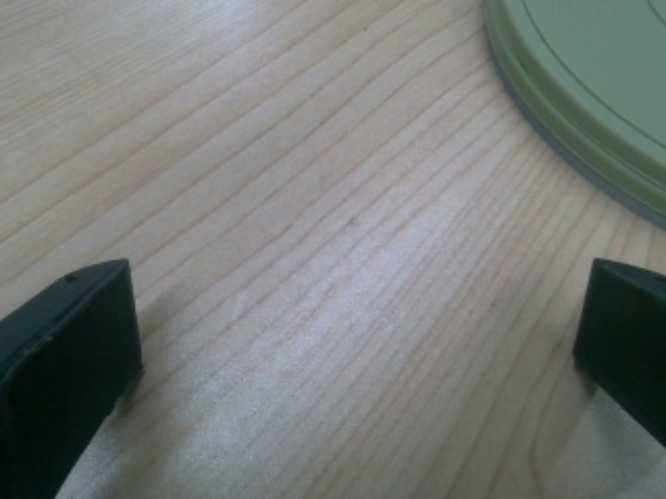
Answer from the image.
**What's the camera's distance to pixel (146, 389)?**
Its depth is about 90 mm.

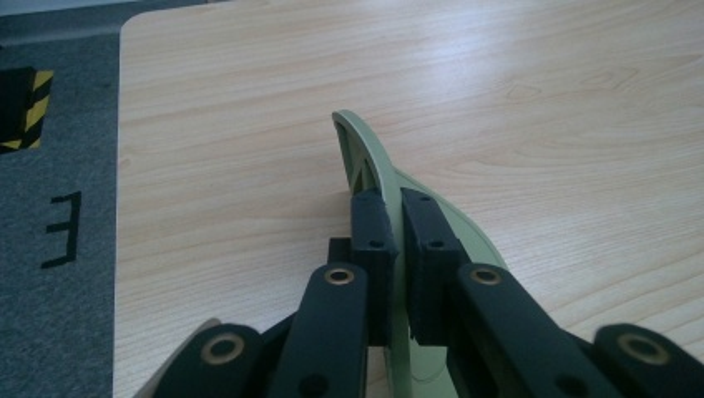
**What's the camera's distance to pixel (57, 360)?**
Its depth is about 842 mm.

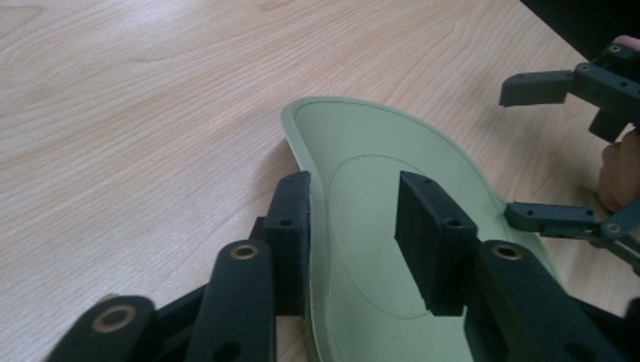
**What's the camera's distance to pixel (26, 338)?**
Its depth is about 115 mm.

